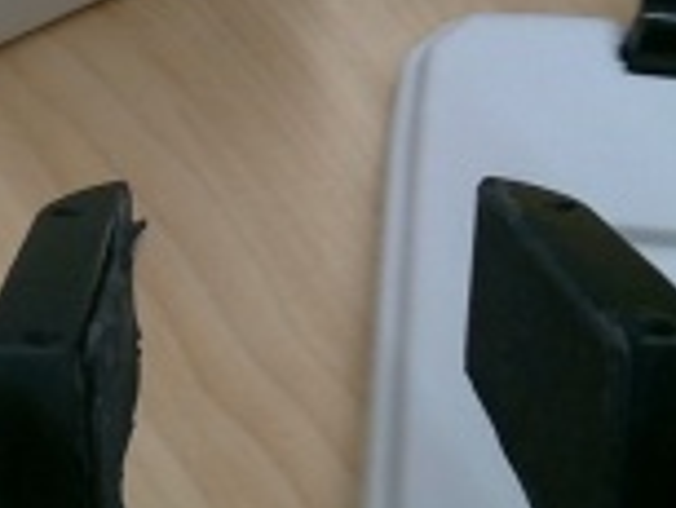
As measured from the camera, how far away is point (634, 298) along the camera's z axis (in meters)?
0.08

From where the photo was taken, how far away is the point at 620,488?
77 mm

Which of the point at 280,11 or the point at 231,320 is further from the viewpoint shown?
the point at 280,11

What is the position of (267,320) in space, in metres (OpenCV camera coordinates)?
(-0.019, 0.017, 0.252)

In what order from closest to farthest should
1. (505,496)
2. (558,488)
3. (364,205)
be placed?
(558,488)
(505,496)
(364,205)

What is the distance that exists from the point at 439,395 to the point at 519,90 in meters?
0.08

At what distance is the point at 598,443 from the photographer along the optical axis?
0.255 feet

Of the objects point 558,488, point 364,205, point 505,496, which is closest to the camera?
point 558,488

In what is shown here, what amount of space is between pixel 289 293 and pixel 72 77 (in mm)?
91

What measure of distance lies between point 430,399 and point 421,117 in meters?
0.07

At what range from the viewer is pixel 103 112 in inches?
10.58

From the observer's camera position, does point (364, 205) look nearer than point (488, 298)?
No

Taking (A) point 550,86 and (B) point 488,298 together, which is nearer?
(B) point 488,298

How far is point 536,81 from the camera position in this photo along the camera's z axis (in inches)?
9.99

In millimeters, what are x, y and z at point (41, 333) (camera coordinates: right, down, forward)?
(-23, 6, 74)

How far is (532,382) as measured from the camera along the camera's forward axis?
9.0 cm

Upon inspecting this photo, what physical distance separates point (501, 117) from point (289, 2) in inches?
3.12

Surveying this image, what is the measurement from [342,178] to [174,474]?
9.1 cm

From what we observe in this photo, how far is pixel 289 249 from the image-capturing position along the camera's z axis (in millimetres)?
259

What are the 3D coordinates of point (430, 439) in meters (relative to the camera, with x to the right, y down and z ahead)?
(0.022, 0.045, 0.244)

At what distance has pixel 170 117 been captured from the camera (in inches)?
10.63

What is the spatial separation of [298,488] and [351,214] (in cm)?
7.4

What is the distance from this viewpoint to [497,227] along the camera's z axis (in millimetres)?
96
